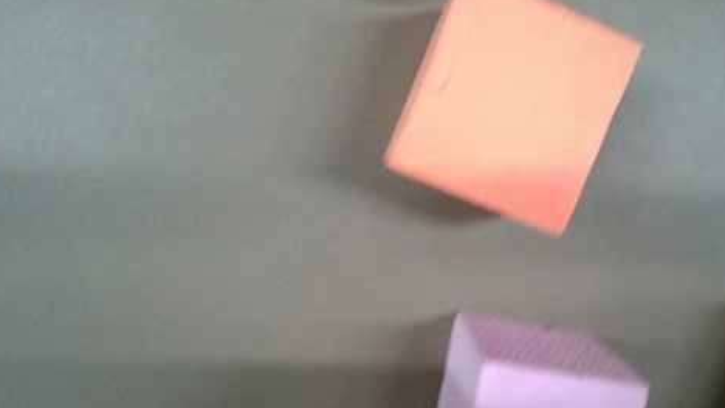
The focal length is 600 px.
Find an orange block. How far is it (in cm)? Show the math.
Position in the image: (521, 84)
Edge pixels: (470, 200), (555, 1)
Span in the image = √((555 − 470)² + (200 − 1)²) = 216 px
Physical span ≈ 6.4 cm
Distance from the camera = focal length × physical span ÷ span in the image = 600 × 6.4 ÷ 216 = 17.8 cm
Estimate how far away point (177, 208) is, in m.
0.235
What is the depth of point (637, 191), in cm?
25.3
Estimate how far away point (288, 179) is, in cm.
23.7
